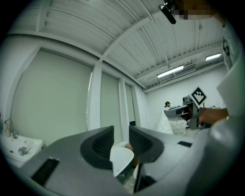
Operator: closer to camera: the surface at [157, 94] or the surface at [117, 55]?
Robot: the surface at [117, 55]
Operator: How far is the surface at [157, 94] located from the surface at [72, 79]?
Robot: 3.84 meters
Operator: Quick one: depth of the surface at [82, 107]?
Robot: 1.00 meters
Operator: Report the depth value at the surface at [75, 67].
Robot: 1.02 meters
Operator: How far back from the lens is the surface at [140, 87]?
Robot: 3.26 meters
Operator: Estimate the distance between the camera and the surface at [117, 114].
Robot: 1.64 meters
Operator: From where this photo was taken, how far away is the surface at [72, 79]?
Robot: 0.94 meters
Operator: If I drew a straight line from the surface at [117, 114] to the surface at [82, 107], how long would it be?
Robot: 0.95 meters
